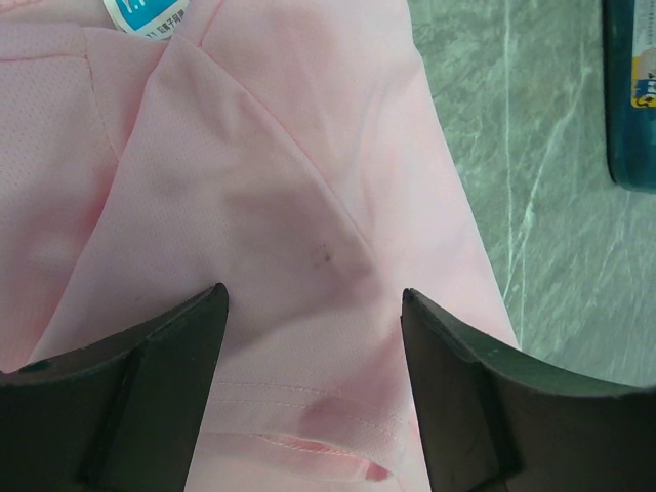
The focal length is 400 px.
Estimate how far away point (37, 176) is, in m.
0.114
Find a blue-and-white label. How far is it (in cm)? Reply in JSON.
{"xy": [154, 19], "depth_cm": 12.6}
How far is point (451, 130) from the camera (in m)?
0.229
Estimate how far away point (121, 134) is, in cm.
12.6
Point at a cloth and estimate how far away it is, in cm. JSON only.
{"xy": [260, 153], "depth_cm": 14.4}
